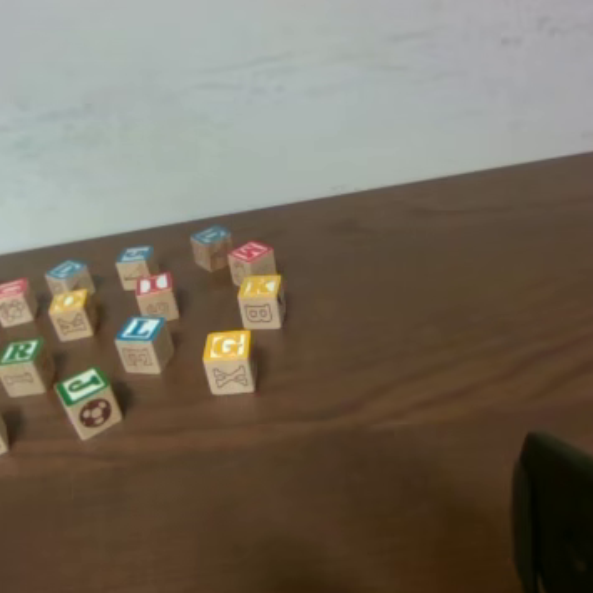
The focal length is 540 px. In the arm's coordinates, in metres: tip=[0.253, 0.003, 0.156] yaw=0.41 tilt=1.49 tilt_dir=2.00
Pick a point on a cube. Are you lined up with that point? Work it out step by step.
Cube: pixel (91, 405)
Spot straight below the gripper: below the picture
Error right in the picture ≈ -0.116 m
Error up in the picture ≈ 0.199 m
Picture right, in the arm's axes = (cos(yaw), sin(yaw)) = (cos(0.41), sin(0.41)) = (0.917, 0.399)
Picture up, in the arm's axes = (-sin(yaw), cos(yaw)) = (-0.399, 0.917)
Move = error right * picture right + error up * picture up = -0.116 * (0.917, 0.399) + 0.199 * (-0.399, 0.917) = (-0.186, 0.136) m
Goal = tip + move = (0.253, 0.003) + (-0.186, 0.136) = (0.067, 0.139) m
Distance to move = sqrt((-0.186)^2 + 0.136^2) = 0.230 m
Lined up (within 0.02 m)? 0.230 >= 0.02, so no
